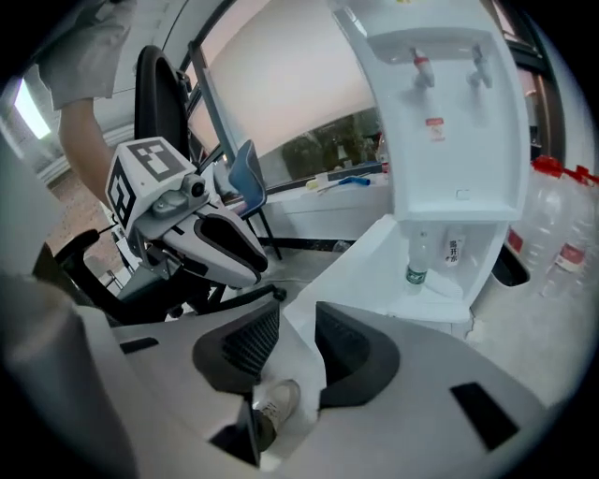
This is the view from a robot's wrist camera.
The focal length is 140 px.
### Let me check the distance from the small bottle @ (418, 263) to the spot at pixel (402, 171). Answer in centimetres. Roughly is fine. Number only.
29

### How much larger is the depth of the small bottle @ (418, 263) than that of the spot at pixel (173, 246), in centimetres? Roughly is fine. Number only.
23

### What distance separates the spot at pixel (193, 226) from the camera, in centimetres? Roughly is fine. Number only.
12

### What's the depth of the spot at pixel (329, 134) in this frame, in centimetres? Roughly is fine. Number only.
85

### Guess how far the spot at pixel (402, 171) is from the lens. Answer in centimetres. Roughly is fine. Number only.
21

